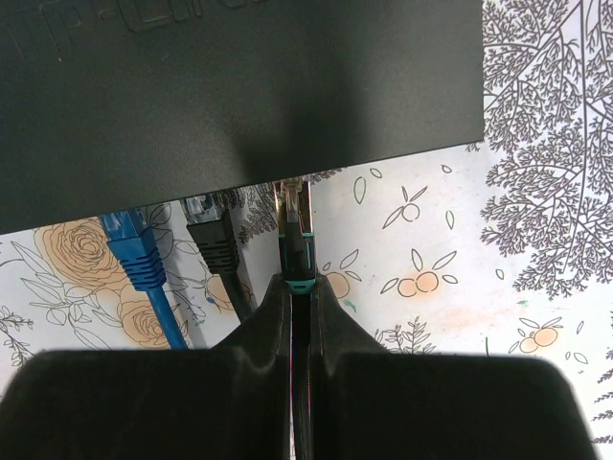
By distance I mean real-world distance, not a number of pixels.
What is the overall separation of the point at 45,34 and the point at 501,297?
0.570 ft

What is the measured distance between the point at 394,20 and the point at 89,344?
177 millimetres

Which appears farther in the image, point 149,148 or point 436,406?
point 149,148

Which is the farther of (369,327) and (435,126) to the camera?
(369,327)

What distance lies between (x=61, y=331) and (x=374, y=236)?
145 mm

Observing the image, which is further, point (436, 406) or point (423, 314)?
point (423, 314)

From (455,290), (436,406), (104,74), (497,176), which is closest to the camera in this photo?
(436,406)

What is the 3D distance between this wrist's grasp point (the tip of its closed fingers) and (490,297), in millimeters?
77

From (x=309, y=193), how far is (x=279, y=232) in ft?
0.054

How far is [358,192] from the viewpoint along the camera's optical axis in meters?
0.135

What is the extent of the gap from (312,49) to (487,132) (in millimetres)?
68

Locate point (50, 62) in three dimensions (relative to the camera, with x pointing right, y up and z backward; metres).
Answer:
(-0.066, 0.044, -0.095)

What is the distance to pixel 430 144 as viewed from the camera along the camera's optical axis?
102 mm

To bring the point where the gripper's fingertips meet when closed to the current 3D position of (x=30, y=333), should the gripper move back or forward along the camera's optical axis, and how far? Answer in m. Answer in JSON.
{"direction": "forward", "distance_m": 0.019}

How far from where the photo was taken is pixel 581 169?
0.129 meters

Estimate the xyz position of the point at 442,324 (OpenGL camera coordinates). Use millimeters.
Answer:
(57, -38, -159)

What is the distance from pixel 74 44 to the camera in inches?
3.67

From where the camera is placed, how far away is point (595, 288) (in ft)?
0.491

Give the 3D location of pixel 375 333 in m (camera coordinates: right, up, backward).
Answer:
(0.030, -0.043, -0.162)

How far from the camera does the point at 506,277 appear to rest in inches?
5.85

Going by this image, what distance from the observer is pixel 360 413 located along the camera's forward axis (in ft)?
0.104

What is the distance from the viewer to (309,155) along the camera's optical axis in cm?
10.4

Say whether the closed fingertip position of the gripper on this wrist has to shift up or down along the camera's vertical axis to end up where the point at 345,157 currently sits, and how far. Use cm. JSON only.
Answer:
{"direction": "up", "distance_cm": 4.0}

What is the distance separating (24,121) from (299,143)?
7.6 cm

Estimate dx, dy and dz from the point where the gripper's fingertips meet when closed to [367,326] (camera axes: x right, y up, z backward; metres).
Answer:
(0.027, -0.020, -0.012)

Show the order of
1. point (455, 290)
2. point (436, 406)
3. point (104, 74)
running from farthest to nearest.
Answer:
point (455, 290)
point (104, 74)
point (436, 406)

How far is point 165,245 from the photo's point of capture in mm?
147
